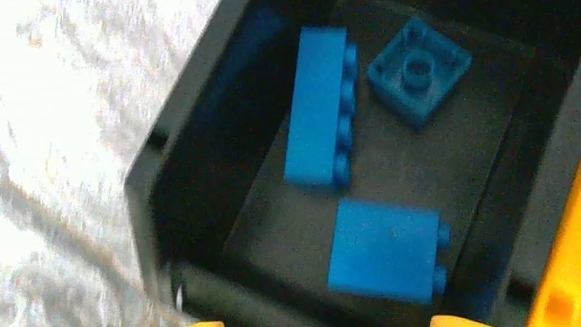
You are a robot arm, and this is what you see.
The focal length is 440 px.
If you guide a person facing the camera toward the block located at 384,252 by clock directions, with 12 straight ahead, is it closer to 3 o'clock or 9 o'clock? -> 9 o'clock
If the picture stays fixed, which way must the frame move to put the block located at 384,252 in the centre, right or left? -> Right
